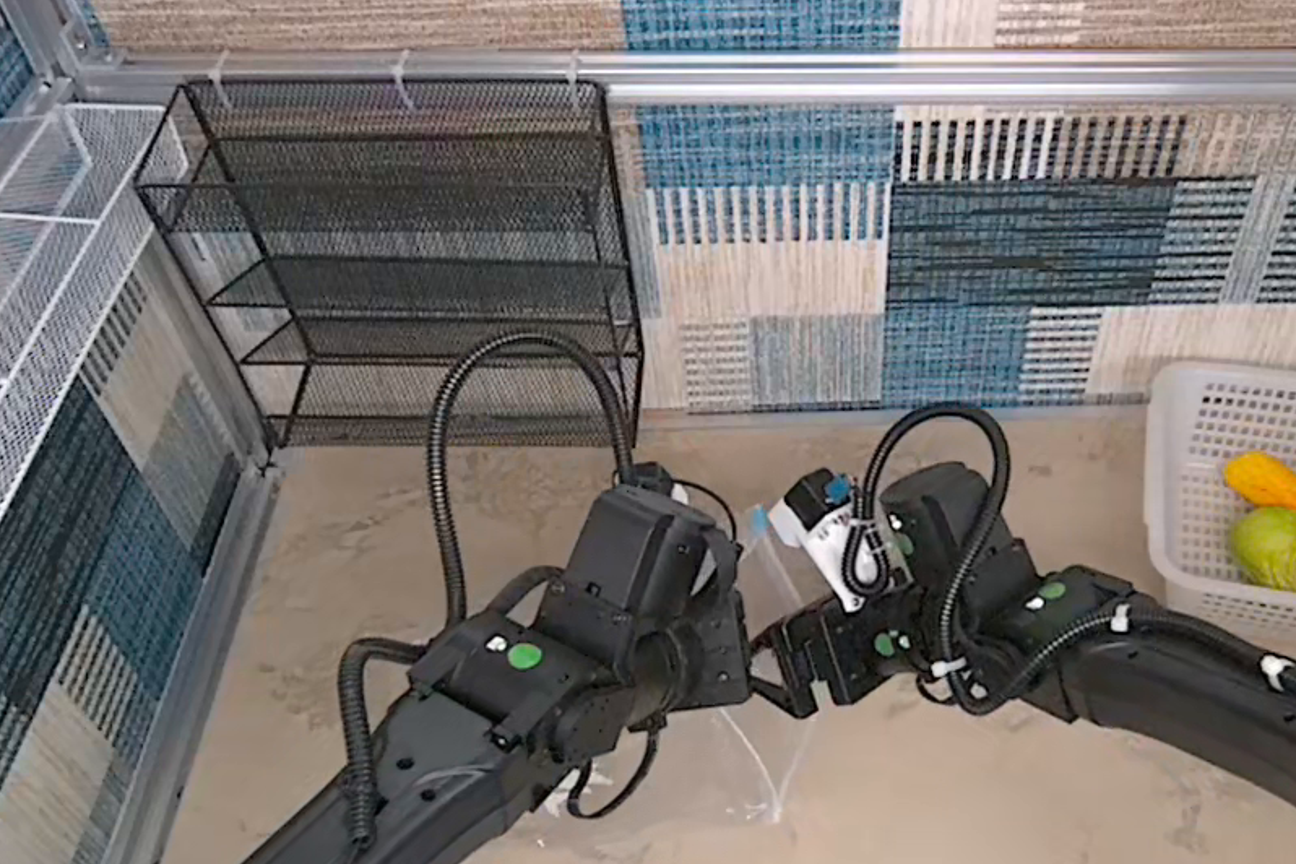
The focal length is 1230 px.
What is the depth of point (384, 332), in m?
1.177
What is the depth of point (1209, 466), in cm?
117.0
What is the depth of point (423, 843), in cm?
50.0
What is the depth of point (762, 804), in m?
0.782
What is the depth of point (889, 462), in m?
0.805
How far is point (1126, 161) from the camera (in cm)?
105.9
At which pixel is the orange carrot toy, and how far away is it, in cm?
(1259, 478), 111.9 cm
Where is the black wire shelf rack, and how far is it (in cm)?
(387, 262), 111.2 cm
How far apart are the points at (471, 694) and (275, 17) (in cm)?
65.5
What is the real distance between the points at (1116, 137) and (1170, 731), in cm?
60.2
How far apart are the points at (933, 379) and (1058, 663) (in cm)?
61.8
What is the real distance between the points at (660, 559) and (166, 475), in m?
0.713
